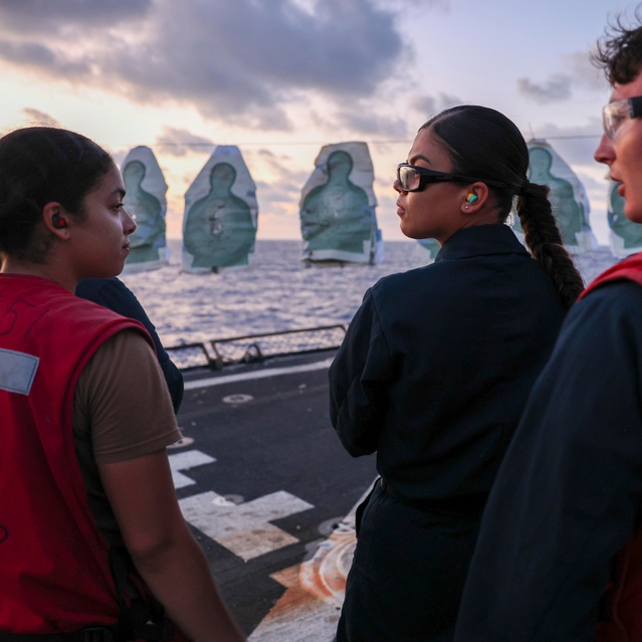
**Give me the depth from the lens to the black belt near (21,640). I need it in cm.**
~127.7 cm

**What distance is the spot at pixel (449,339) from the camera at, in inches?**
~64.3 in

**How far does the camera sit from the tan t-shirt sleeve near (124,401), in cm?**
~126.4 cm

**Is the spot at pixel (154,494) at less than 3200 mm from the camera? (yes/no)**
yes

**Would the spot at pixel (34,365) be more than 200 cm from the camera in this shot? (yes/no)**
no

